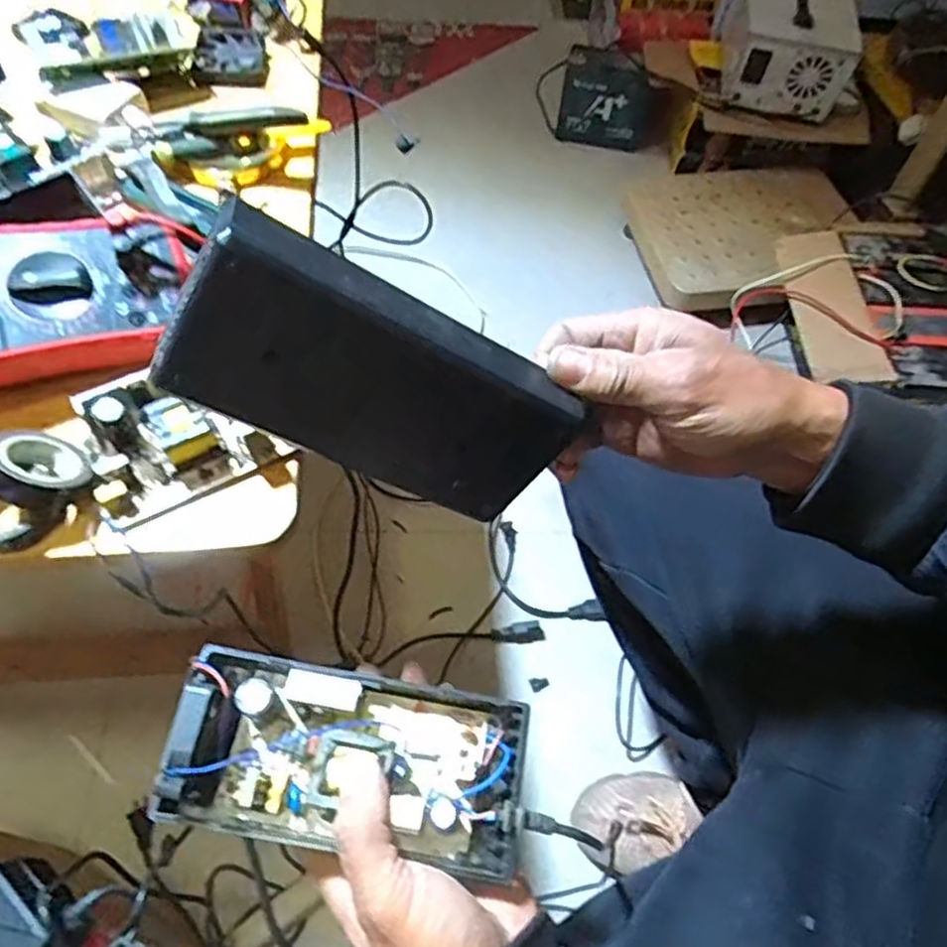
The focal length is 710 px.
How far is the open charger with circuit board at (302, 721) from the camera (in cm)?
35.1
